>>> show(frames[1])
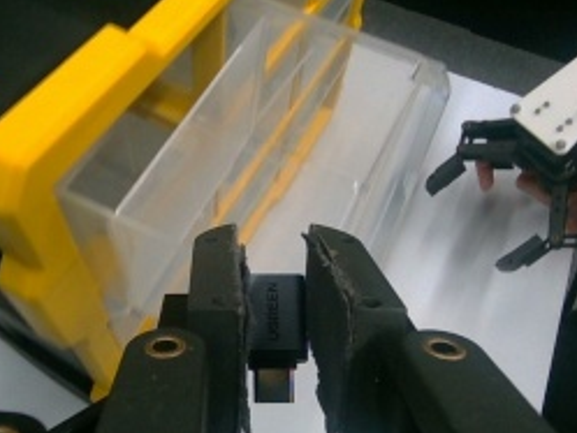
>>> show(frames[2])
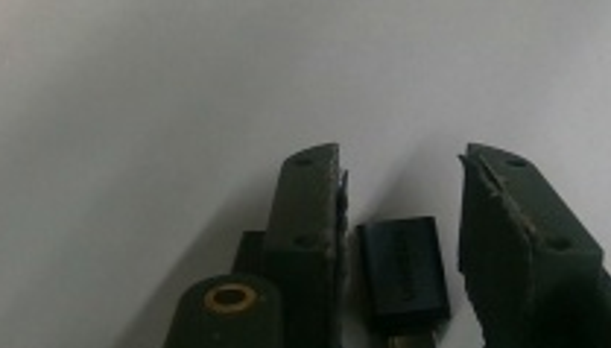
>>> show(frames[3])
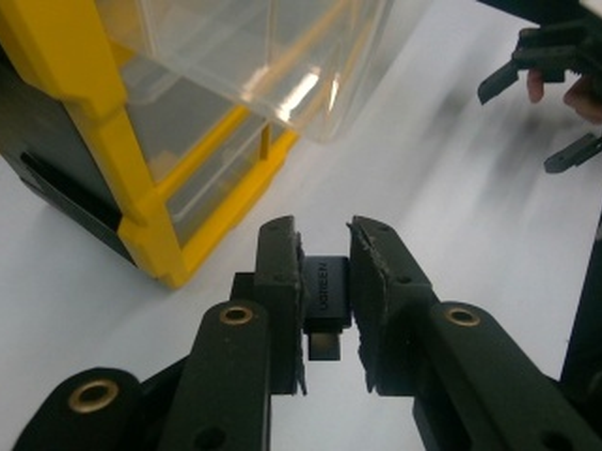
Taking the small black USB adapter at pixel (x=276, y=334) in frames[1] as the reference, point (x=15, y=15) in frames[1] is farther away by 0.06 m.
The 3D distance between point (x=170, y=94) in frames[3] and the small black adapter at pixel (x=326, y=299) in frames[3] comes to 0.14 m.
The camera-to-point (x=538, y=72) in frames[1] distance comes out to 1.45 m.
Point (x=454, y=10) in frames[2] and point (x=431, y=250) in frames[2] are 0.06 m apart.
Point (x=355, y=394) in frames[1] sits 0.08 m from the camera.
